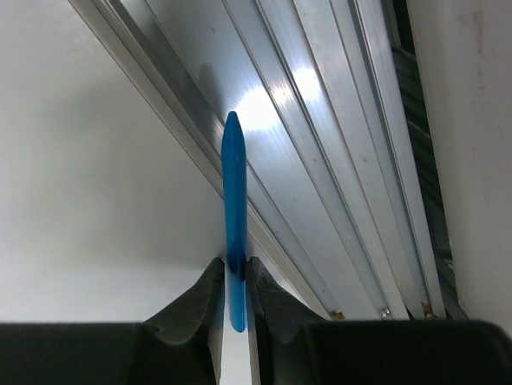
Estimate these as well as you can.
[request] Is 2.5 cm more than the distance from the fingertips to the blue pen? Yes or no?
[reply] No.
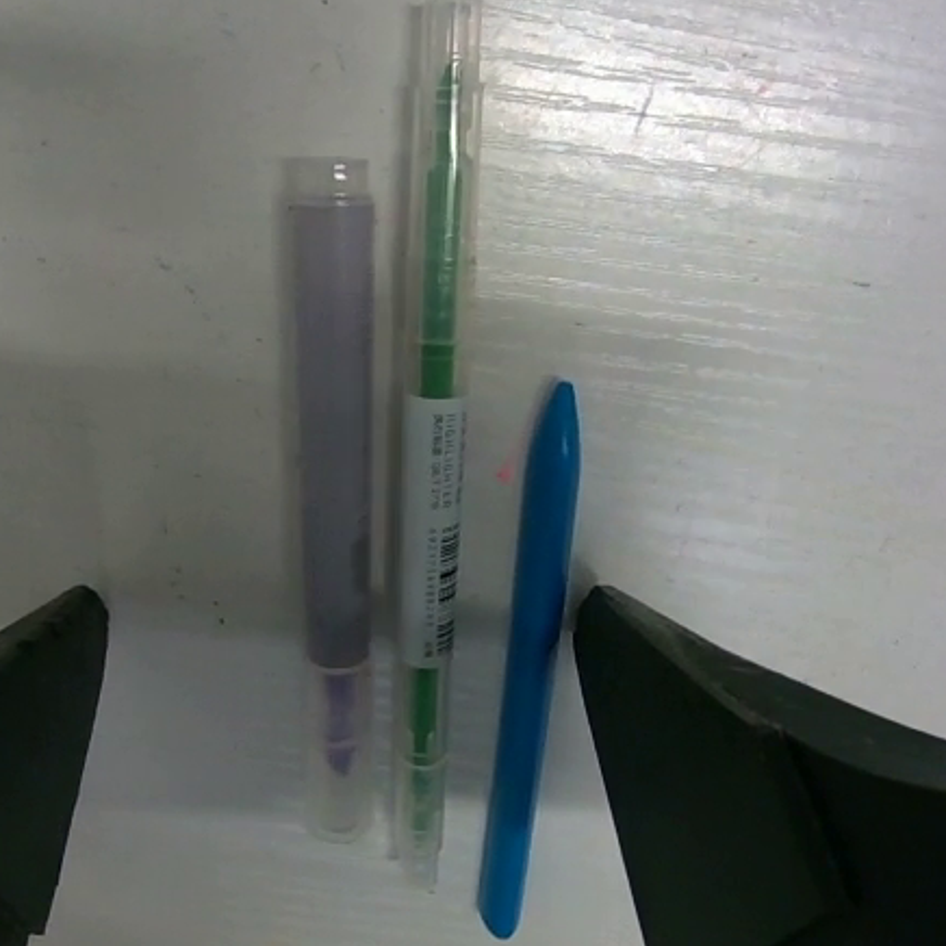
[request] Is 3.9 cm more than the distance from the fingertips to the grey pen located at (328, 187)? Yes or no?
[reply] No.
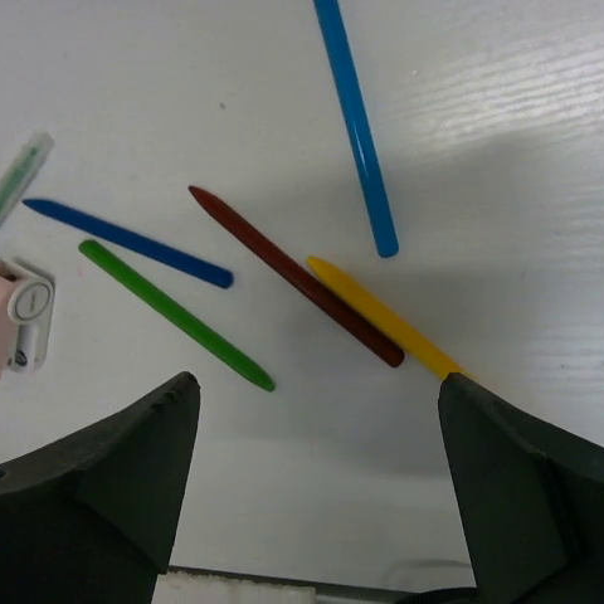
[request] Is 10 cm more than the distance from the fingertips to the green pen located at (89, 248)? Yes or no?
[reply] No.
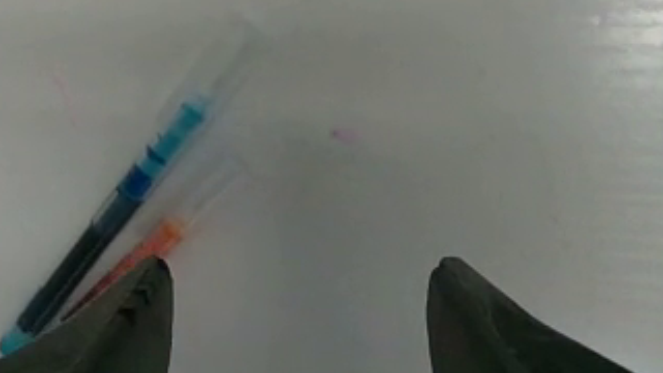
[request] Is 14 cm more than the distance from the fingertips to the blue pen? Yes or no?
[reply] Yes.
